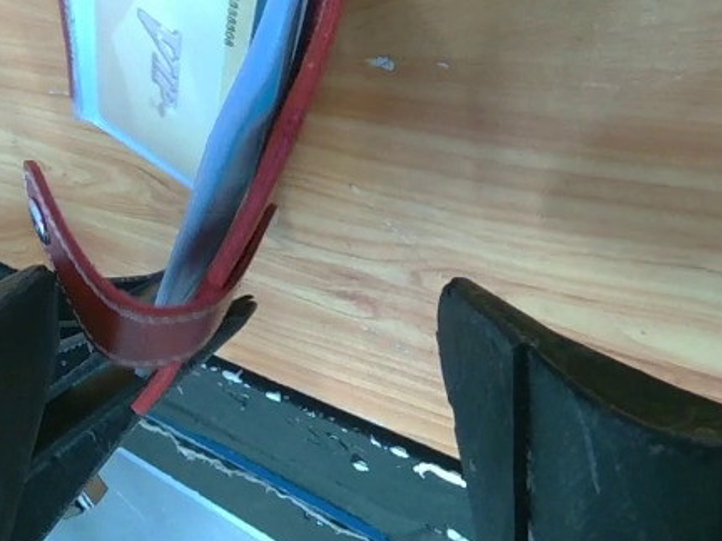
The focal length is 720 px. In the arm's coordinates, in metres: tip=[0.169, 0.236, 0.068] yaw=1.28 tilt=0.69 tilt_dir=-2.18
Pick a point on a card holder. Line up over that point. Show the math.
Card holder: pixel (147, 334)
Where the gripper would land: (383, 162)
Offset right in the picture ≈ -0.009 m
Offset up in the picture ≈ -0.005 m
Picture right, in the arm's axes = (cos(yaw), sin(yaw)) = (cos(1.28), sin(1.28)) = (0.287, 0.958)
Picture up, in the arm's axes = (-sin(yaw), cos(yaw)) = (-0.958, 0.287)
Move = offset right × picture right + offset up × picture up = -0.009 × (0.287, 0.958) + (-0.005) × (-0.958, 0.287) = (0.002, -0.010) m
New position = tip + move = (0.169, 0.236) + (0.002, -0.010) = (0.171, 0.226) m
Distance to move = √(0.002² + (-0.010)²) = 0.010 m
Lined up before moving (within 0.02 m)? 0.010 < 0.02, so yes
